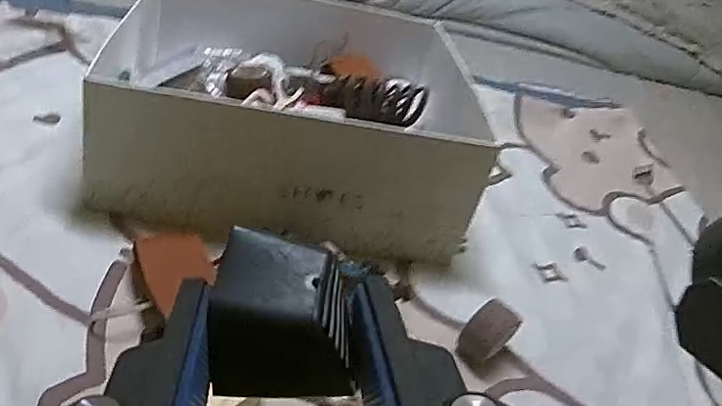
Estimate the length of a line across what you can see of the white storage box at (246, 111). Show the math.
Real span ~ 29.1 cm
Edges: (84, 89), (497, 147)
Span in the image = sqrt((497 - 84)**2 + (147 - 89)**2) = 417 px
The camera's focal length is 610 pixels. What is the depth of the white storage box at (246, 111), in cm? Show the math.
Distance from the camera = focal length * real span / span in the image = 610 * 29.1 / 417 = 42.6 cm
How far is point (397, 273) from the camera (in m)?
0.445
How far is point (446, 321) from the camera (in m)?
0.407
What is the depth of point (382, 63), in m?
0.650
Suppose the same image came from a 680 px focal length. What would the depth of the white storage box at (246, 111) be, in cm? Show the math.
Distance from the camera = focal length * real span / span in the image = 680 * 29.1 / 417 = 47.5 cm
